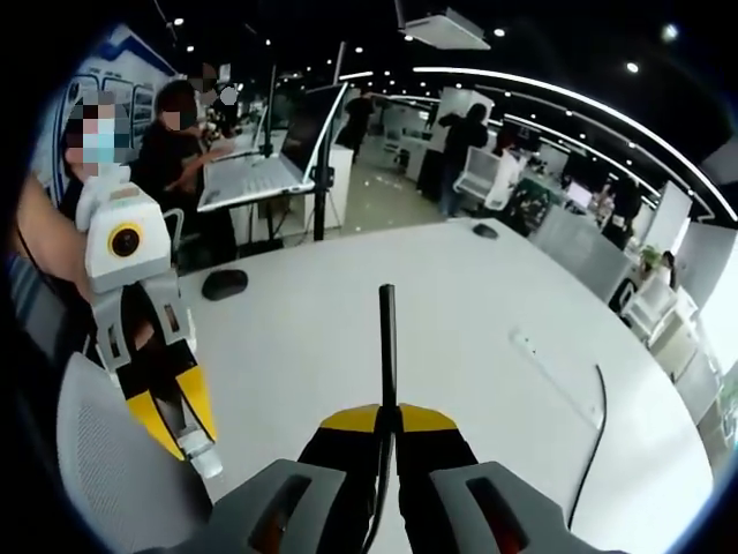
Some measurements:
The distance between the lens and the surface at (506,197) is 2.40 m.
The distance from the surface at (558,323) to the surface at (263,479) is 0.68 m.
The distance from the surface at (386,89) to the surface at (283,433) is 6.15 m.
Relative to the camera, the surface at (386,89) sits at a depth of 4.21 m.
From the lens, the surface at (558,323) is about 0.51 m away.
